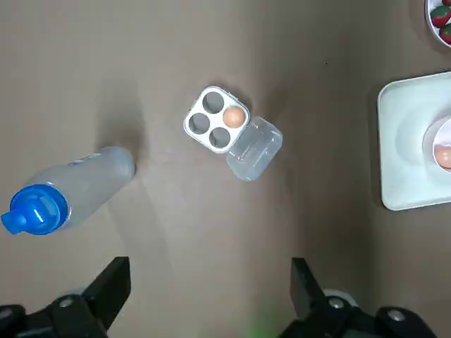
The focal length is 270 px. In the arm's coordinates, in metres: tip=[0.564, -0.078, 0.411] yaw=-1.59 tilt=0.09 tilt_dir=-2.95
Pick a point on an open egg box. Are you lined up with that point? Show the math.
Open egg box: at (216, 128)
Going straight down, the gripper lands at: (222, 154)
Offset right in the image ≈ -0.009 m
Offset up in the image ≈ 0.054 m
Image right, in the arm's axes = (cos(yaw), sin(yaw)) = (cos(-1.59), sin(-1.59)) = (-0.019, -1.000)
Image up, in the arm's axes = (-sin(yaw), cos(yaw)) = (1.000, -0.019)
Move = offset right × image right + offset up × image up = -0.009 × (-0.019, -1.000) + 0.054 × (1.000, -0.019) = (0.054, 0.008) m
New position = tip + move = (0.564, -0.078) + (0.054, 0.008) = (0.618, -0.070) m
Length of the move = √(0.054² + 0.008²) = 0.055 m
Lined up (within 0.02 m)? 0.055 ≥ 0.02, so no
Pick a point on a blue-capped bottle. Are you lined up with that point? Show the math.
Blue-capped bottle: at (71, 193)
Going straight down, the gripper lands at: (222, 154)
Offset right in the image ≈ -0.191 m
Offset up in the image ≈ -0.017 m
Image right, in the arm's axes = (cos(yaw), sin(yaw)) = (cos(-1.59), sin(-1.59)) = (-0.019, -1.000)
Image up, in the arm's axes = (-sin(yaw), cos(yaw)) = (1.000, -0.019)
Move = offset right × image right + offset up × image up = -0.191 × (-0.019, -1.000) + (-0.017) × (1.000, -0.019) = (-0.013, 0.191) m
New position = tip + move = (0.564, -0.078) + (-0.013, 0.191) = (0.551, 0.113) m
Length of the move = √((-0.013)² + 0.191²) = 0.191 m
Lined up (within 0.02 m)? 0.191 ≥ 0.02, so no
